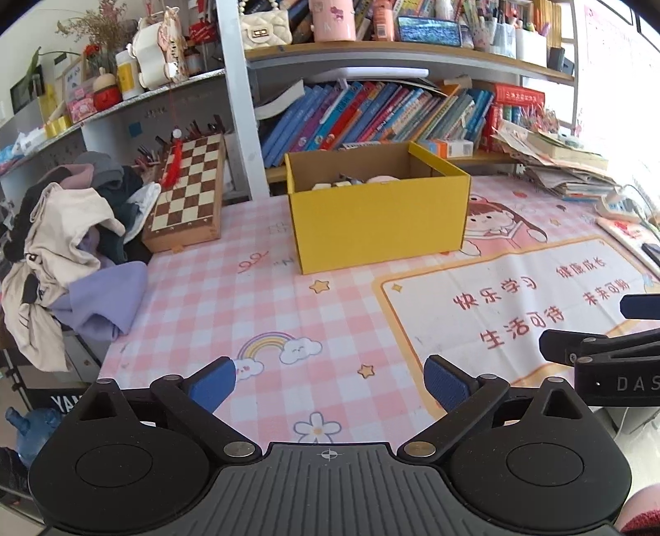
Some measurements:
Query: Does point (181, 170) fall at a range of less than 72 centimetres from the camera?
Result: Yes.
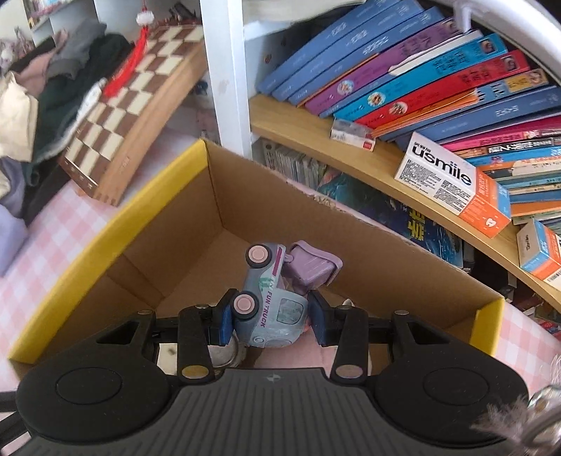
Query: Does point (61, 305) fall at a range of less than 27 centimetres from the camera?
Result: Yes.
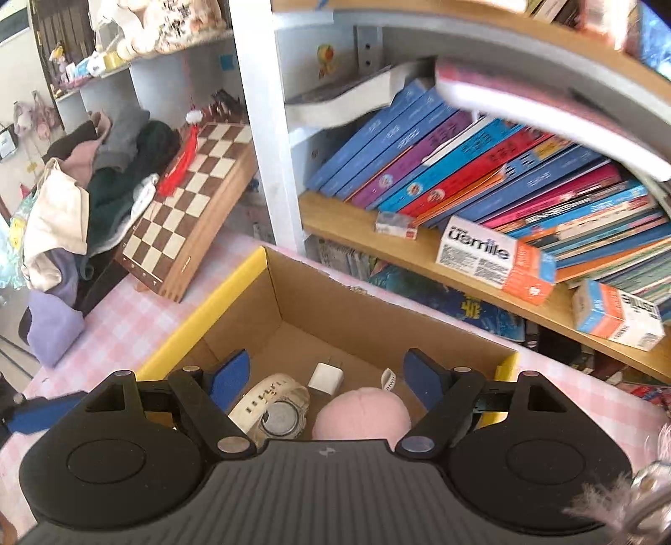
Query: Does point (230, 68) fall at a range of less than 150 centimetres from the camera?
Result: Yes.
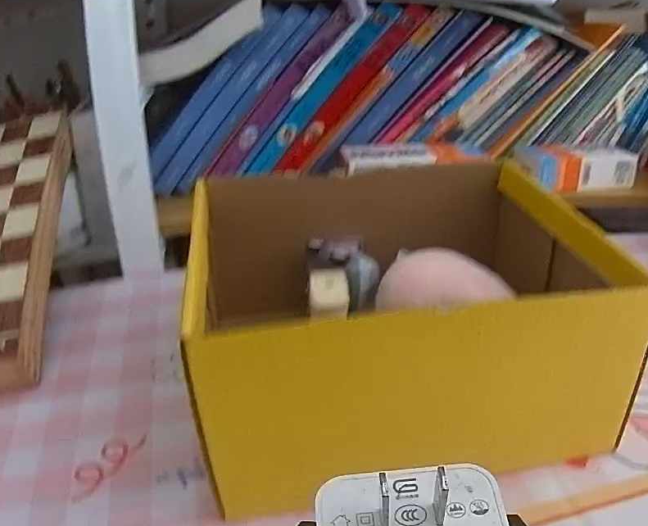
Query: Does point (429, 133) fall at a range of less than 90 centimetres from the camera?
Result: Yes.
